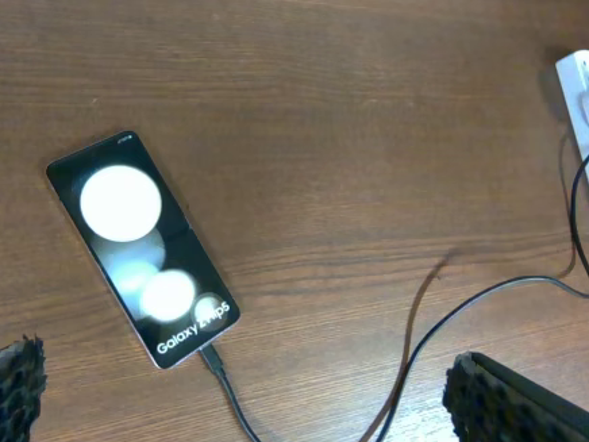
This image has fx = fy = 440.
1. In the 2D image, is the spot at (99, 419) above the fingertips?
no
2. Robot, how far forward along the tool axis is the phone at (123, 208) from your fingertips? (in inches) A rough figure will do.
8
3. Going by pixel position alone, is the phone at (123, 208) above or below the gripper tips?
above
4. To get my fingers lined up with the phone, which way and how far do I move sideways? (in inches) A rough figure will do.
left by 4
